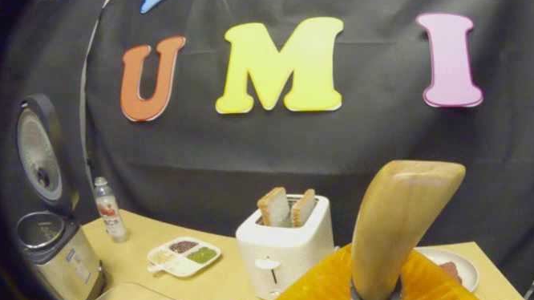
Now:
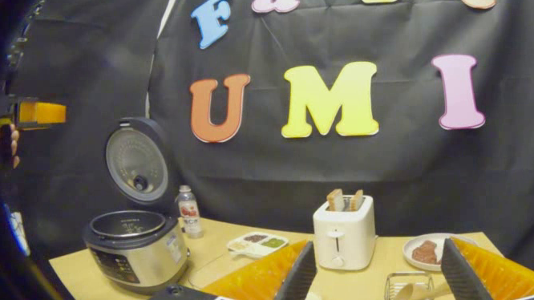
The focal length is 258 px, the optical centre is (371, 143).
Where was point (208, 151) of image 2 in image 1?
[137, 131]
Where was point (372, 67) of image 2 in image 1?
[337, 24]
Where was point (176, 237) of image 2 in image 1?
[78, 249]
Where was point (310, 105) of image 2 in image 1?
[253, 71]
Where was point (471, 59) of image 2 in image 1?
[467, 22]
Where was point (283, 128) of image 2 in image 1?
[218, 101]
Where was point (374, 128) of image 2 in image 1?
[335, 102]
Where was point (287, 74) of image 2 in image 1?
[228, 33]
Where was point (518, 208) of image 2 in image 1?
[514, 210]
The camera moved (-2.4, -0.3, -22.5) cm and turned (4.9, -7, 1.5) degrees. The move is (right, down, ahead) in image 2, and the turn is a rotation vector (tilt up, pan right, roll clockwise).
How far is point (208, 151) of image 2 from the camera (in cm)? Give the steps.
In image 1: (137, 131)
Lens distortion: too large to triangulate
Depth by eye ≈ 89.8 cm
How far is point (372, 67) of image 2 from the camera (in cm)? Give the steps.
In image 1: (337, 24)
Lens distortion: too large to triangulate
Depth by eye ≈ 91.6 cm
